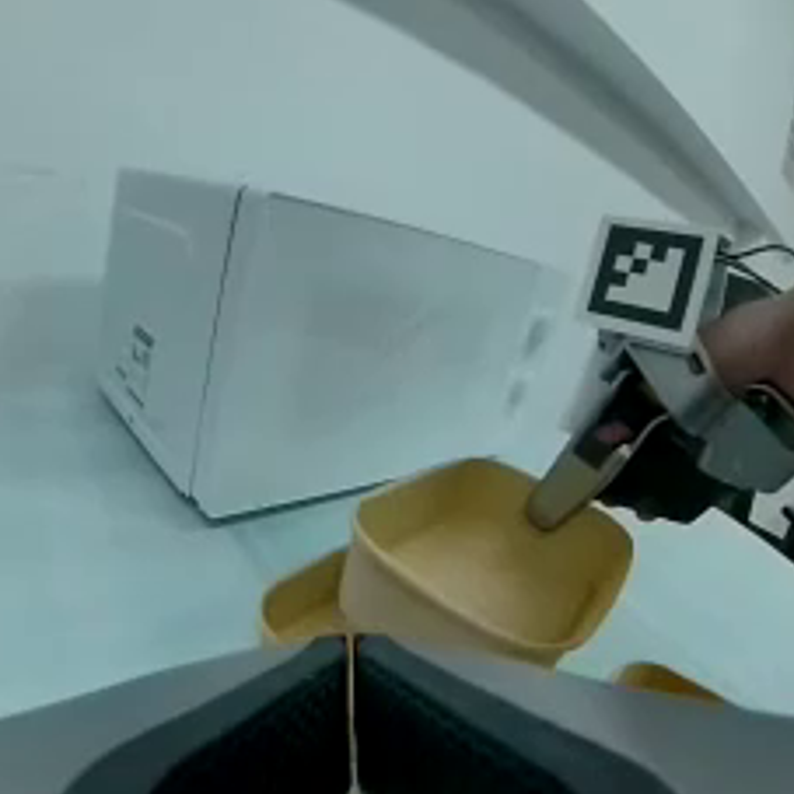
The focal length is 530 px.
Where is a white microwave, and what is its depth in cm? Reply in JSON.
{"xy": [288, 351], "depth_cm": 37.5}
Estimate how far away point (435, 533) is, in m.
0.320
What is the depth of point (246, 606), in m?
0.332
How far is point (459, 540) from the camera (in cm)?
32.2
